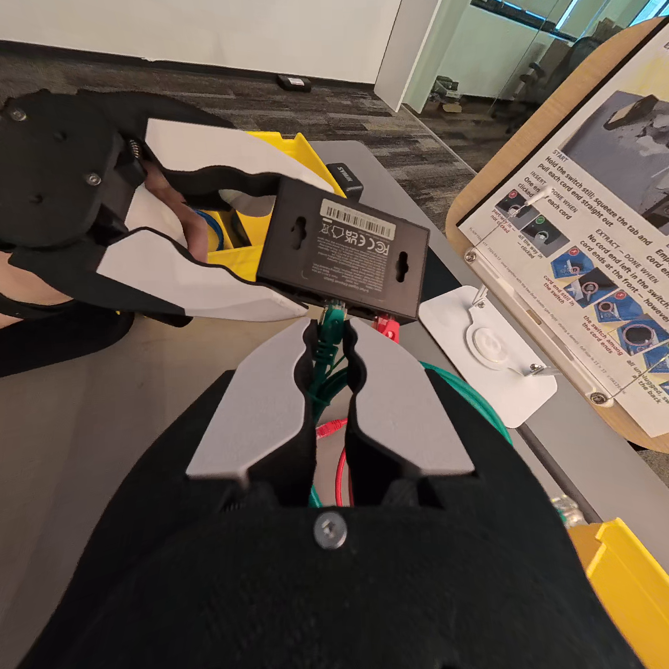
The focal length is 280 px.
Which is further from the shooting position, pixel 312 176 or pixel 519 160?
pixel 519 160

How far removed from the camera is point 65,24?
5.448 ft

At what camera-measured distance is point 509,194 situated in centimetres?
31.3

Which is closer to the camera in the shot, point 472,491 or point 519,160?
point 472,491

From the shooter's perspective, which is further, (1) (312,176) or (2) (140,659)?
(1) (312,176)

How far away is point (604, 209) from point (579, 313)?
99 mm

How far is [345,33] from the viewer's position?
2415 mm

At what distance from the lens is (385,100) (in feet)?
9.395

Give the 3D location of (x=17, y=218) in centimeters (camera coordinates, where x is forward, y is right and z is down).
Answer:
(11.7, -13.3, -4.8)

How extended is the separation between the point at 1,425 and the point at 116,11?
272.8 centimetres

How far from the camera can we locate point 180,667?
37 mm

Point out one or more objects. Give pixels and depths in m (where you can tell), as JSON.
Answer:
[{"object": "green cord", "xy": [328, 347]}, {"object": "grey table", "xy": [108, 398], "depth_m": 0.284}, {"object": "yellow bin", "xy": [282, 152]}, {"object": "red cord", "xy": [387, 325]}, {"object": "black switch", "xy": [344, 250], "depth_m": 0.134}, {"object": "instruction board", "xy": [579, 235], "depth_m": 0.279}]

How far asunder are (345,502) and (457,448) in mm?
272

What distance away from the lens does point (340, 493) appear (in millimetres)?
280

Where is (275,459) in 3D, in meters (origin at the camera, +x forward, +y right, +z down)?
(0.067, -0.014, 0.030)

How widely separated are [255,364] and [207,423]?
26 millimetres

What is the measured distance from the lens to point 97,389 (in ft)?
0.936

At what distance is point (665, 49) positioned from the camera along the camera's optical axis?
22.9 centimetres
